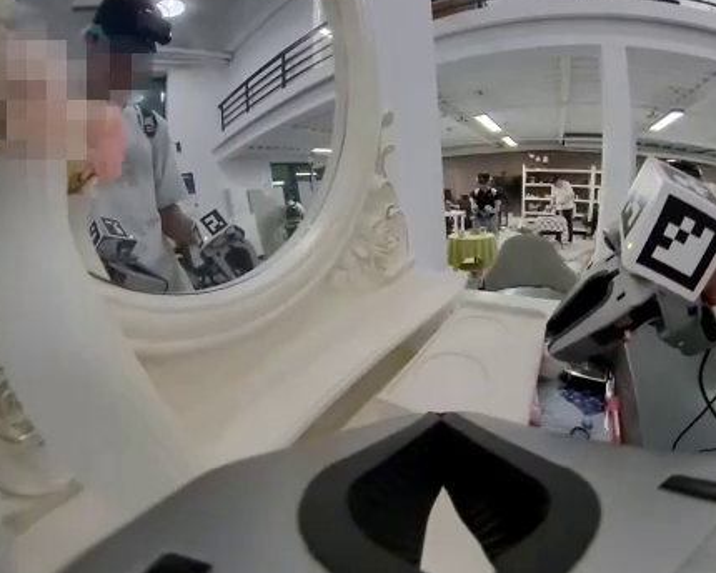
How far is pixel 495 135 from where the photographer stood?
11.277 ft

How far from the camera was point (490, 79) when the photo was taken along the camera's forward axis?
2.305m

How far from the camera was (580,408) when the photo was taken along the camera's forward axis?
0.204 meters

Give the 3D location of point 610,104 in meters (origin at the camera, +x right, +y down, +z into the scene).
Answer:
(1.959, -1.601, 1.122)

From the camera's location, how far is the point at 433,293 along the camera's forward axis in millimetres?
425

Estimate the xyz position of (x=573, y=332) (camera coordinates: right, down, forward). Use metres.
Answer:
(0.193, 0.044, 0.172)

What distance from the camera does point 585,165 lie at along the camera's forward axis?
113.65 inches

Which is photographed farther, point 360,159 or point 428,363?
point 360,159

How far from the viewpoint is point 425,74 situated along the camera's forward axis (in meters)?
0.547

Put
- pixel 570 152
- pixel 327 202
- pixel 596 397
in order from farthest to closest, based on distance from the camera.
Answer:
pixel 570 152
pixel 327 202
pixel 596 397

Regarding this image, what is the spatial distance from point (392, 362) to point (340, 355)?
0.221 ft

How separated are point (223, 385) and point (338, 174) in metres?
0.323

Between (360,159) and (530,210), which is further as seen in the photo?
(530,210)

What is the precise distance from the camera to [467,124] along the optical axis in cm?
341.3

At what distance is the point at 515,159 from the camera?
3.493 metres

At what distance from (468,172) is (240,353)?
469.2cm

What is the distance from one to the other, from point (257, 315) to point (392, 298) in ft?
0.726

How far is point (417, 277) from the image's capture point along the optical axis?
511 mm

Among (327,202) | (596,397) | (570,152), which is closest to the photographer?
(596,397)

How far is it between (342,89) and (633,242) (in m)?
0.459

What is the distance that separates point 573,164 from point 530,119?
1.101 metres

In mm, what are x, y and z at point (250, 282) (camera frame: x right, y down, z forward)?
(-125, -5, 298)

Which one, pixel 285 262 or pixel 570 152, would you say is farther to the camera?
pixel 570 152
